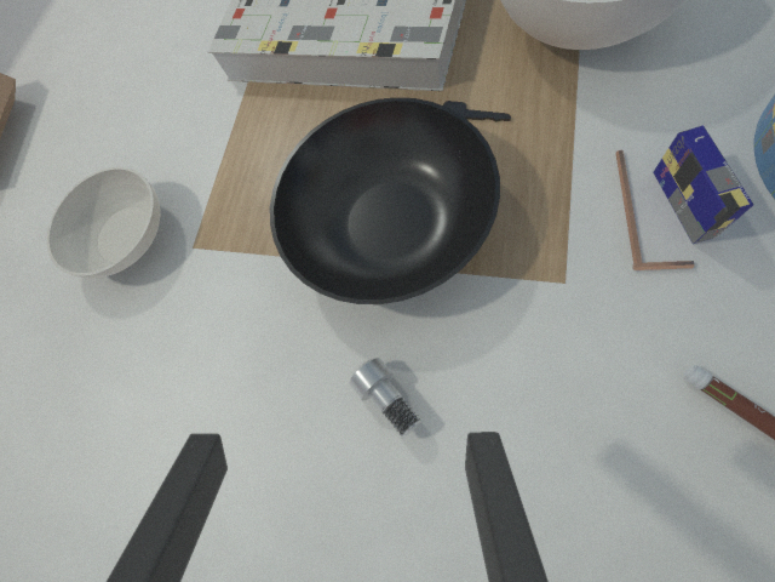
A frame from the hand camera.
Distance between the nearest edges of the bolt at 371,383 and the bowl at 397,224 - 0.033 meters
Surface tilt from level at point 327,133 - 66 deg
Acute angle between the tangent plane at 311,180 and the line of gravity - 41 deg
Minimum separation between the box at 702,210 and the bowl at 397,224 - 0.100 meters
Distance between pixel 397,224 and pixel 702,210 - 0.180 meters
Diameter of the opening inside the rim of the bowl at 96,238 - 0.089 meters
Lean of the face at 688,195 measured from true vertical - 0 deg
